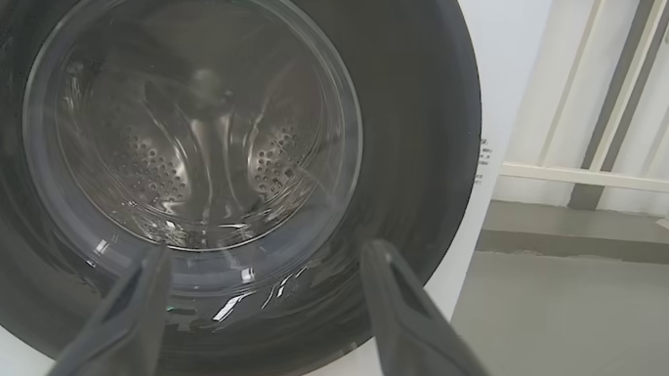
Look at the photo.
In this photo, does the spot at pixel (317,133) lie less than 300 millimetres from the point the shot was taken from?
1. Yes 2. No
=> 2
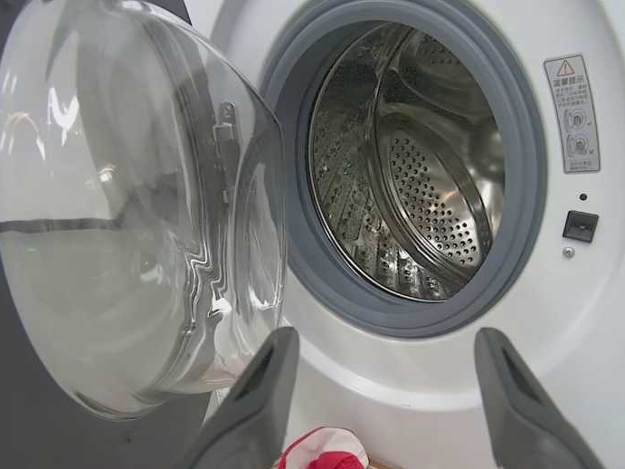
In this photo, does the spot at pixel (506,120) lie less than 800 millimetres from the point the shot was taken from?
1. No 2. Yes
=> 2
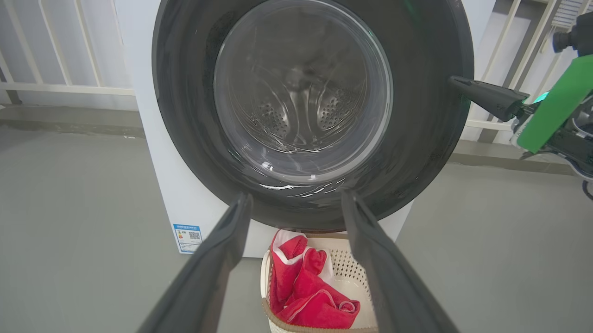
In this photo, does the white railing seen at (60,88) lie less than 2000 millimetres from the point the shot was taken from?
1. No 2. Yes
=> 2
